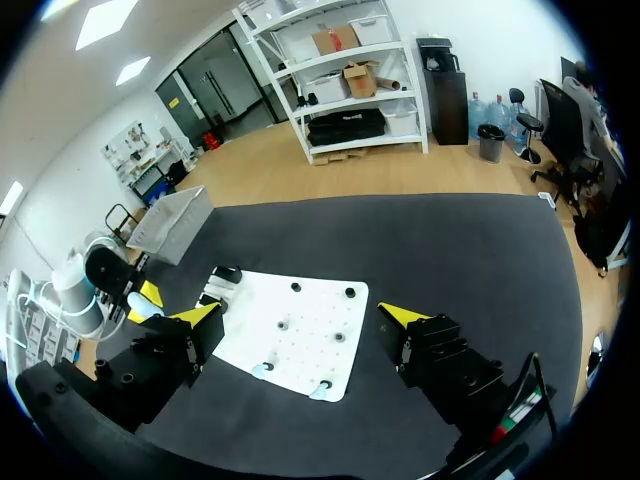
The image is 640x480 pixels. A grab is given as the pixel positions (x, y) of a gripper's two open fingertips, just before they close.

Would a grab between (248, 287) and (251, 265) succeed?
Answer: No

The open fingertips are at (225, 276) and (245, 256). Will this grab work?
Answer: No

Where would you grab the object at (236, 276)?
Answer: [[221, 288], [241, 267]]

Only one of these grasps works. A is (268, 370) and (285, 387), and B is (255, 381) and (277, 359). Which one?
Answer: B

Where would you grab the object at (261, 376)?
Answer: [[258, 362], [274, 379]]

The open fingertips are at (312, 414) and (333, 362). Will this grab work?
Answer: Yes

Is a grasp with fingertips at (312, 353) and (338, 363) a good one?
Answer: No

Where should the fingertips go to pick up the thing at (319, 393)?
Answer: [[311, 385], [340, 394]]

